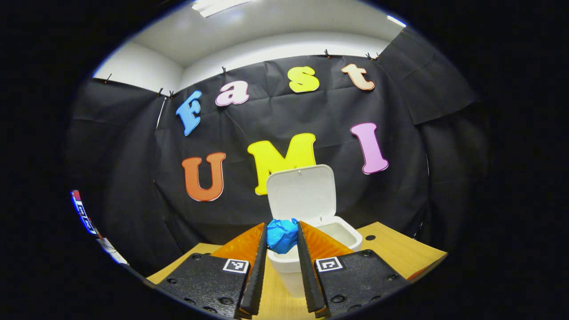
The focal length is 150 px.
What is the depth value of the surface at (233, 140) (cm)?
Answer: 69.6 cm.
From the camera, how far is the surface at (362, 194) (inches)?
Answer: 24.8 in.
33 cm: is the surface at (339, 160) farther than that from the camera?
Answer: Yes.
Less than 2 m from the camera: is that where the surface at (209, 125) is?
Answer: Yes.
